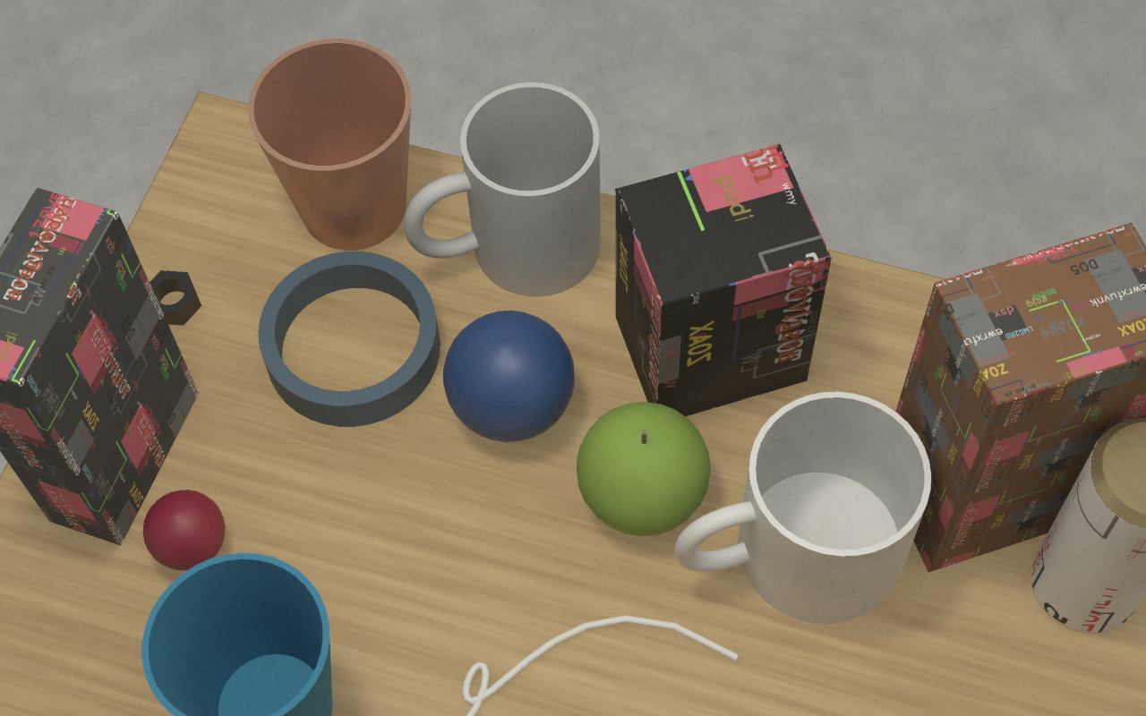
1. Any idea how far the can at (1098, 538) is from the box at (1023, 387)?
(A) 0.097m
(B) 0.055m
A
2. Could you estimate how far the can at (1098, 538) is from the camera?
(A) 0.365m
(B) 0.775m
(C) 1.129m
(D) 0.532m
B
3. What's the camera's distance to the nut at (176, 284)?
(A) 0.959m
(B) 0.479m
A
4. Tell me how far into the scene the mug at (825, 499) sits, measured from the camera.
(A) 0.893m
(B) 0.458m
(C) 0.120m
(D) 0.235m
A
5. quick q: the box at (1023, 387) under 1.7m from the cam?
(A) Yes
(B) No
A
6. Work out how far point (269, 313) is from the nut at (176, 284).
(A) 0.065m
(B) 0.032m
A
7. How far does point (433, 255) lie from the point of view of this shot?
(A) 0.651m
(B) 0.452m
(C) 0.938m
(D) 1.350m
C
